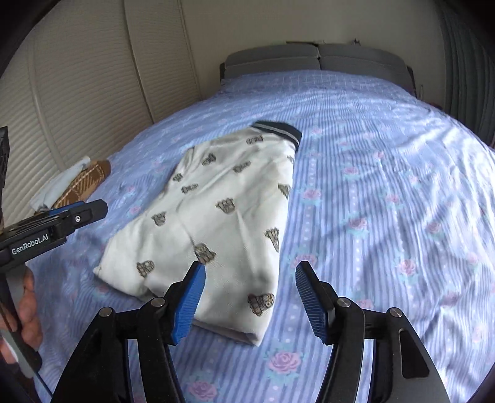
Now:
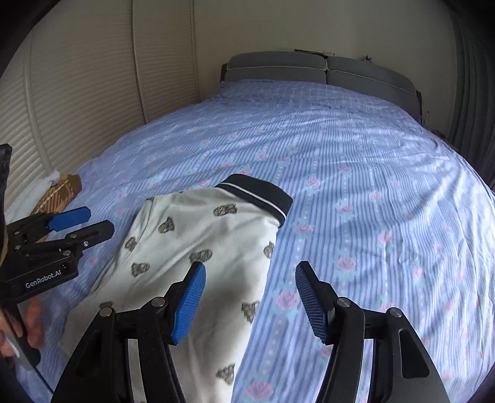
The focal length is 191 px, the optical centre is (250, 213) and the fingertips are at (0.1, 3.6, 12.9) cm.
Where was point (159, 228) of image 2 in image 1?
[203, 162]
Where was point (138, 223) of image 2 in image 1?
[182, 165]
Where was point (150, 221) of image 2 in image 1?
[193, 161]
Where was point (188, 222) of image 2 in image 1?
[227, 153]
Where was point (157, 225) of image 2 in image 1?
[200, 161]
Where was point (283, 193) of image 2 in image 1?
[295, 130]
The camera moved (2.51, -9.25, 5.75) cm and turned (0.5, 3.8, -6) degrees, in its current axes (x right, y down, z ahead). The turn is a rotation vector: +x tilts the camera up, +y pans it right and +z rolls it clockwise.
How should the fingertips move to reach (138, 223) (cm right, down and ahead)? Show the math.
Match in image 1: (182, 165)
Lens distortion: too large to triangulate
Depth by eye ≈ 20.2 cm
Right of the camera ≈ -13.5 cm
Down from the camera ≈ 1.3 cm
From the fingertips = (right, down, depth) - fingertips = (-13.5, 1.3, 20.2) - (0.1, 3.6, 12.9) = (-13.6, -2.3, 7.3) cm
Is that point where the fingertips would close? no
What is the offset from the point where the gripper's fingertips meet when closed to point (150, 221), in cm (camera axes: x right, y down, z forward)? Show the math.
Match in image 1: (193, 161)
Lens distortion: too large to triangulate
Depth by eye ≈ 20.1 cm
Right of the camera ≈ -11.6 cm
Down from the camera ≈ 0.9 cm
From the fingertips = (right, down, depth) - fingertips = (-11.6, 0.9, 20.1) - (0.1, 3.6, 12.9) = (-11.7, -2.7, 7.2) cm
Is that point where the fingertips would close? no
